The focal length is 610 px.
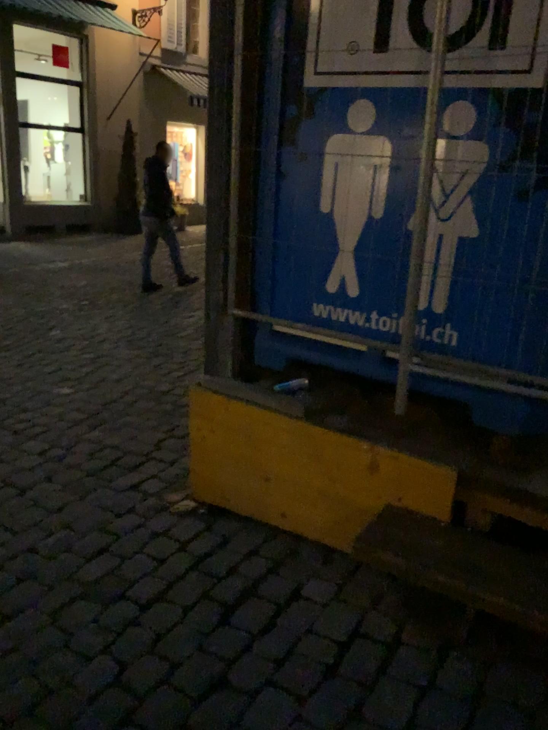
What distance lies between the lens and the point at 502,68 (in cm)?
171

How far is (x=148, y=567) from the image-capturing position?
2.15 m

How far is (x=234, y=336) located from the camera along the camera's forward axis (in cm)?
253

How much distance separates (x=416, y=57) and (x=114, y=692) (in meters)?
2.00

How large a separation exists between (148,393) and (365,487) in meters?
2.13

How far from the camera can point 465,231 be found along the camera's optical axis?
1.87 metres

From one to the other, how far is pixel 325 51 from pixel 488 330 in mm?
1039

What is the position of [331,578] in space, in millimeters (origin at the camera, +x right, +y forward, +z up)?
(196, 2055, -747)

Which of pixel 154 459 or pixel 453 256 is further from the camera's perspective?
pixel 154 459

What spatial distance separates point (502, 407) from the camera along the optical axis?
1.92 m

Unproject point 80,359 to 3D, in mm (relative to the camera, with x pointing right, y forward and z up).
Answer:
(-1423, 4504, -17)

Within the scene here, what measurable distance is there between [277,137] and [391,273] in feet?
2.10

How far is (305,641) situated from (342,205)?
138 centimetres

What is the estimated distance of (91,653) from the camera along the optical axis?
70.0 inches

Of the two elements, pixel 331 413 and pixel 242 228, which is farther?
pixel 242 228

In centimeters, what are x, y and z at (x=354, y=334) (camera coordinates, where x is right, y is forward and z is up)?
(29, 215, 8)

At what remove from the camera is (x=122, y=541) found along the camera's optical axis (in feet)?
7.54

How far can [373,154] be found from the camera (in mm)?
1964

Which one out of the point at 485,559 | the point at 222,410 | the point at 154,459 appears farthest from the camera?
the point at 154,459

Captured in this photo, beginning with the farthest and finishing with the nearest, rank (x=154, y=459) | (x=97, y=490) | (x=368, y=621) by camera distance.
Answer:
(x=154, y=459)
(x=97, y=490)
(x=368, y=621)

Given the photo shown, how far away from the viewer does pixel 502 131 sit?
5.72 feet

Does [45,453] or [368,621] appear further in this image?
[45,453]

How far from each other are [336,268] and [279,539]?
40.2 inches
